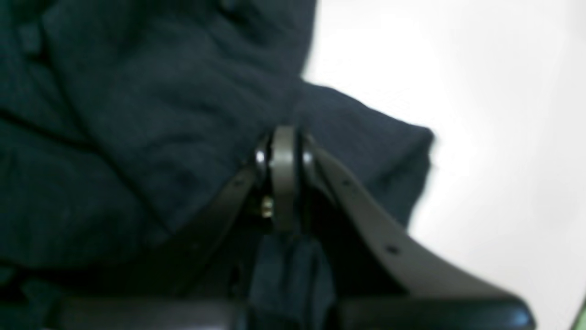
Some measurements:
1. the camera and pixel (x=555, y=295) less than 30 cm apart?
Yes.
2. Estimate the camera's range to pixel (x=425, y=90). I need it in centimeters. Roughly is fine.
16
3. Need the farther of pixel (x=572, y=24) and pixel (x=430, y=80) from the camera.
pixel (x=572, y=24)
4. What's the range from the camera to pixel (x=474, y=232), in centimeters? Roughly is fine.
17
5. Can you tell me which is farther away, pixel (x=448, y=195) or pixel (x=334, y=94)?
pixel (x=448, y=195)
